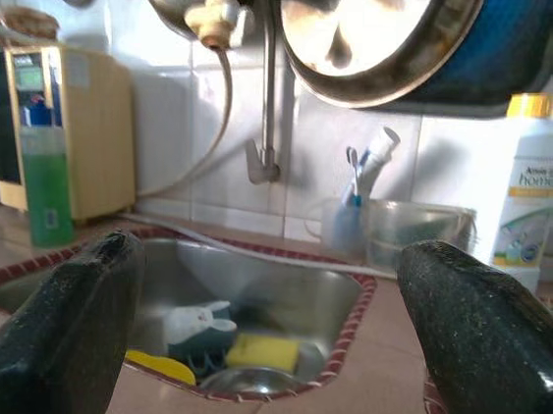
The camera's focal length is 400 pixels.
<question>Need to know how long the yellow sponge at <252, 350> is before moving on.</question>
<answer>9.8 cm or so.</answer>
<question>Estimate the camera's range to the yellow sponge at <252, 350>.</question>
<answer>Maybe 58.0 cm.</answer>
